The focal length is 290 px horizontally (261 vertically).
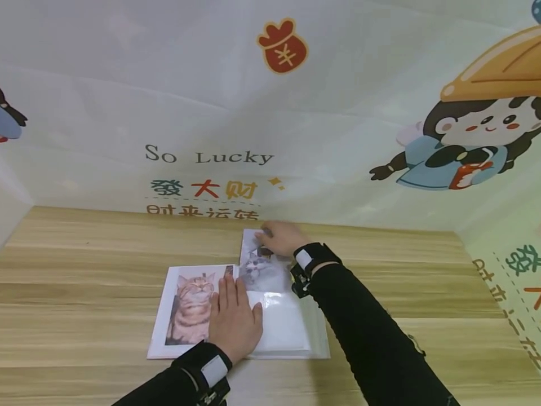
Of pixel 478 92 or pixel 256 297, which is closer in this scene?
pixel 478 92

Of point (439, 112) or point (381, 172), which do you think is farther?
point (381, 172)

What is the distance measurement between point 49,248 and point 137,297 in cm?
21.0

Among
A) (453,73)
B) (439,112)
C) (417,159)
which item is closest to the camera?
(453,73)

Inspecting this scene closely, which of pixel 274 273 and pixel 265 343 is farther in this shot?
pixel 274 273

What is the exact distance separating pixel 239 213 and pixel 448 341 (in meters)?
0.497

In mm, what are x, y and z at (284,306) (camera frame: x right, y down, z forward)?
(25, 201, 512)

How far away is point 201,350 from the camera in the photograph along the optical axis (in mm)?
386

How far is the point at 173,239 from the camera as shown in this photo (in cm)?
62.6

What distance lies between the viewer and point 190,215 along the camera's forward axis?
66.8cm

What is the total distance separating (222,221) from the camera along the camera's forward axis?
0.674 metres

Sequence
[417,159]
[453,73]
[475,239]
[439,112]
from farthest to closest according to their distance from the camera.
[475,239] > [417,159] > [439,112] > [453,73]

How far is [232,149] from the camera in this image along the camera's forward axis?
1.588 feet

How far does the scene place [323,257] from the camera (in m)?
0.450

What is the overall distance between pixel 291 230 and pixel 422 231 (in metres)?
0.376

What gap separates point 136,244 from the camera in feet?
1.981

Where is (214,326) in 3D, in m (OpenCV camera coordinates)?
(-0.088, 0.217, 0.460)

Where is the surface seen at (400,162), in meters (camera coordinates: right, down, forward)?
(0.232, -0.081, 0.519)

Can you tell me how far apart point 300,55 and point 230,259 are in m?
0.433

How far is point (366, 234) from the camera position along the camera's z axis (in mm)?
671

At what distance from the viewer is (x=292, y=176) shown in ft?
1.845

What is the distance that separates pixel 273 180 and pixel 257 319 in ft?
0.912

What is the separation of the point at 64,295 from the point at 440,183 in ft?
2.435
